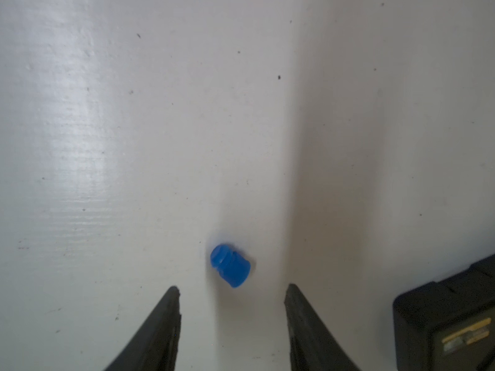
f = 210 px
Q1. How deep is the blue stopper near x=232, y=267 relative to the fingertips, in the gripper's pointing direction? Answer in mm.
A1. 25

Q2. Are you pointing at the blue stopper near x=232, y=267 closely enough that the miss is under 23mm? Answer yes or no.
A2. yes

